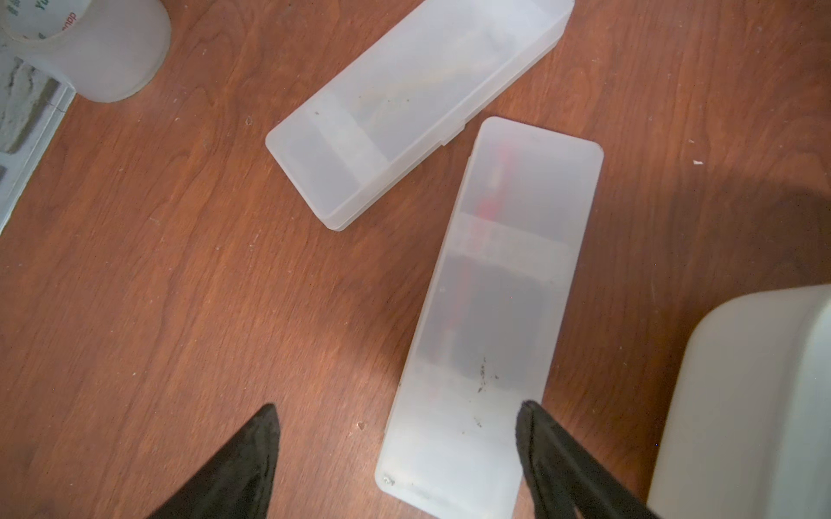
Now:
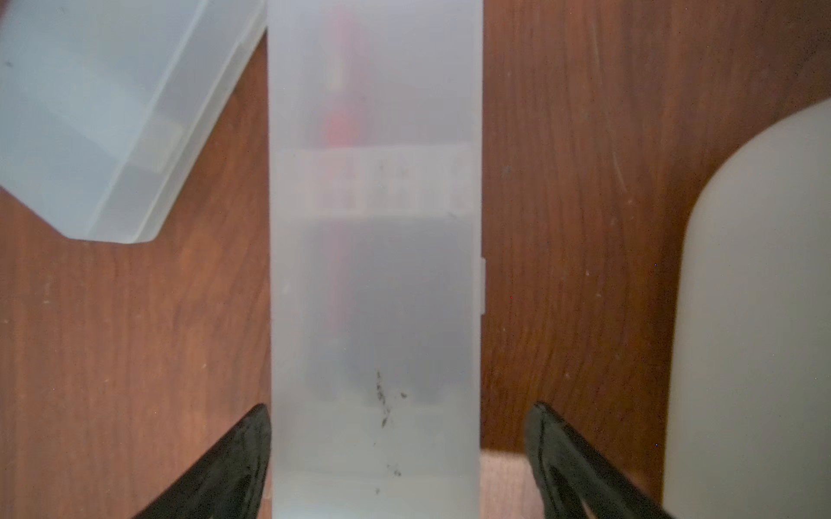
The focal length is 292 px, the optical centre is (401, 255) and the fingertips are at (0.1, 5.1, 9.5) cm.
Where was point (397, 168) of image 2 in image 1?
[521, 244]
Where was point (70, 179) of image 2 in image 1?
[325, 185]
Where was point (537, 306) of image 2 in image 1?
[583, 358]
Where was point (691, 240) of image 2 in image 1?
[691, 347]
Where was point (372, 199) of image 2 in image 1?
[503, 256]
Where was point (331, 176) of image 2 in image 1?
[483, 235]
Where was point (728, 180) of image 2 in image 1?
[718, 315]
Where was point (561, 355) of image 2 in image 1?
[592, 396]
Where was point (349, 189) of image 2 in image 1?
[491, 246]
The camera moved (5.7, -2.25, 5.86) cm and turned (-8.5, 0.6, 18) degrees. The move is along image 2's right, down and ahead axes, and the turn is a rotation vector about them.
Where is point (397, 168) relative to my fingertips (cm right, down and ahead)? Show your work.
Same point in image 1: (521, 244)
Lens distortion: small
With the camera's turn undone = (521, 244) rotated by (8.5, -0.6, -18) degrees = (504, 164)
Shift in x = 504 - 397 = 107 px
Pixels from centre = 504 - 401 = 103 px
Depth = (focal length * move right - pixels from centre * move ahead) / shift = (292 * 5.7 - 103 * 5.86) / 107 = (1664.4 - 603.58) / 107 = 1060.82 / 107 = 9.9 cm
Right of the camera ≈ -0.1 cm
Down from the camera ≈ -2.7 cm
Offset = (right, down, depth) - fingertips = (-0.1, -2.7, 9.9) - (0.1, 5.1, 9.5) = (-0.2, -7.8, 0.4) cm
Is that point where the fingertips would close? no
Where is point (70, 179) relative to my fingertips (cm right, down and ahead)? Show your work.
Same point in image 1: (325, 185)
Lens distortion: small
With the camera's turn undone = (325, 185) rotated by (8.5, -0.6, -18) degrees = (293, 167)
Shift in x = 293 - 70 = 223 px
Pixels from centre = 293 - 401 = -108 px
Depth = (focal length * move right - pixels from centre * move ahead) / shift = (292 * 5.7 - (-108) * 5.86) / 223 = (1664.4 - (-632.88)) / 223 = 2297.28 / 223 = 10.3 cm
Right of the camera ≈ -11.7 cm
Down from the camera ≈ -2.5 cm
Offset = (right, down, depth) - fingertips = (-11.7, -2.5, 10.3) - (0.1, 5.1, 9.5) = (-11.8, -7.6, 0.8) cm
Is that point where the fingertips would close? no
